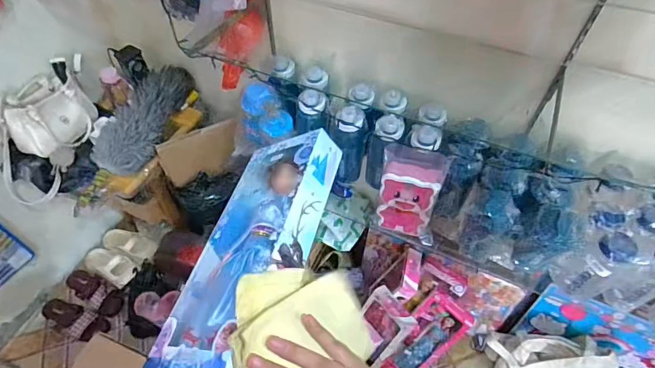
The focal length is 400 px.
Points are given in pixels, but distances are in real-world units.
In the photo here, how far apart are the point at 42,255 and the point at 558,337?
166.9 centimetres

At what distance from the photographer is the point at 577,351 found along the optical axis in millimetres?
1111

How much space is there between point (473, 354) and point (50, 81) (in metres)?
1.529

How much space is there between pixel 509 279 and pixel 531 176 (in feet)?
1.531

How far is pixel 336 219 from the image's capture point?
3.916ft

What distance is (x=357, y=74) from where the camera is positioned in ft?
3.299

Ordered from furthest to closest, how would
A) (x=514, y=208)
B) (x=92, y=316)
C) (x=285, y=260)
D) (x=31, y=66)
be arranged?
(x=92, y=316) → (x=31, y=66) → (x=514, y=208) → (x=285, y=260)

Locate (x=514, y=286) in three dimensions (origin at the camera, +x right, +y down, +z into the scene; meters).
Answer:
(0.542, 0.298, 1.148)

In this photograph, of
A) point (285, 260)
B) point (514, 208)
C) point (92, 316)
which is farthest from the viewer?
point (92, 316)

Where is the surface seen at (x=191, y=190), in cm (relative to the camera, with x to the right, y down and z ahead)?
(-42.4, 1.9, 123.9)

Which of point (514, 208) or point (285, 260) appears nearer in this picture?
point (285, 260)

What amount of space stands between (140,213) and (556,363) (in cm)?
138.6

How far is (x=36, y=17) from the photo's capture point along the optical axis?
1.047 metres

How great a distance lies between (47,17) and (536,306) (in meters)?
1.585

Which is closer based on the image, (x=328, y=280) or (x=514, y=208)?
(x=328, y=280)

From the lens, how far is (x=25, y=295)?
135.1 cm

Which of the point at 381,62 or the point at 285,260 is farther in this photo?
the point at 381,62

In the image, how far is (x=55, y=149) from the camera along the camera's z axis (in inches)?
43.20

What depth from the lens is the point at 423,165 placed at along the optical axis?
2.748 ft

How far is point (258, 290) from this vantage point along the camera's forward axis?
0.344 meters

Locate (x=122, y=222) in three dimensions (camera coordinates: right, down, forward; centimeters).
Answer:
(-83.6, 15.9, 161.8)

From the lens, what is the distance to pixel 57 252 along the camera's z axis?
1.406 metres

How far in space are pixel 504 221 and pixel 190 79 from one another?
1.004 metres
